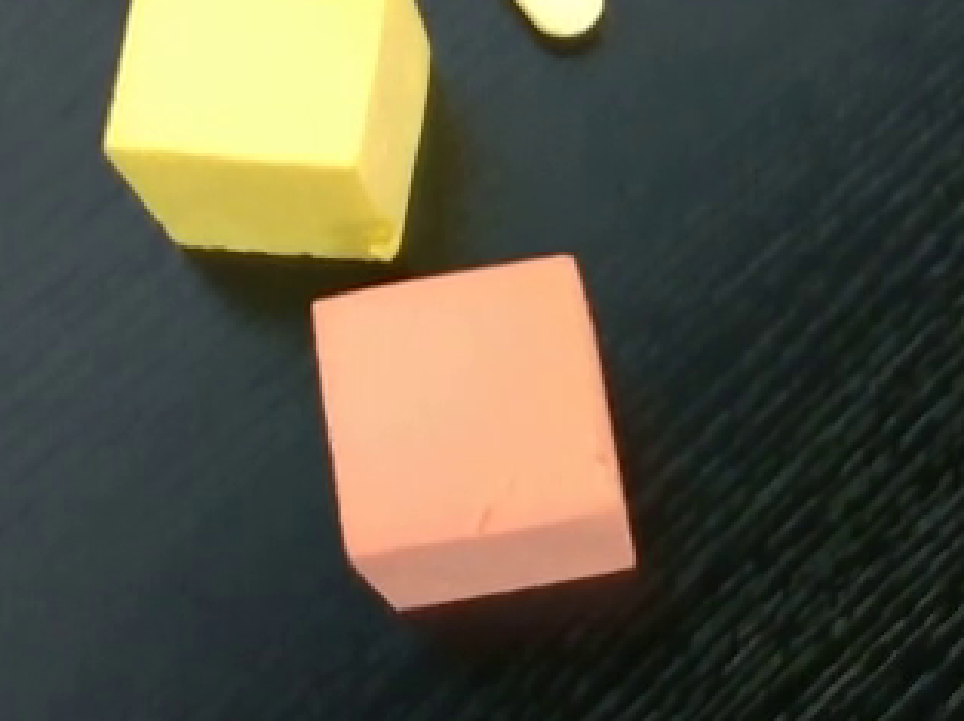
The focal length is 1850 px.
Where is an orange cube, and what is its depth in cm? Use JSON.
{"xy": [462, 381], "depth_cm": 23.5}
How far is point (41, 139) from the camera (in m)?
0.29
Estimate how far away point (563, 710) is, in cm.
25.8
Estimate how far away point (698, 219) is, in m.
0.28
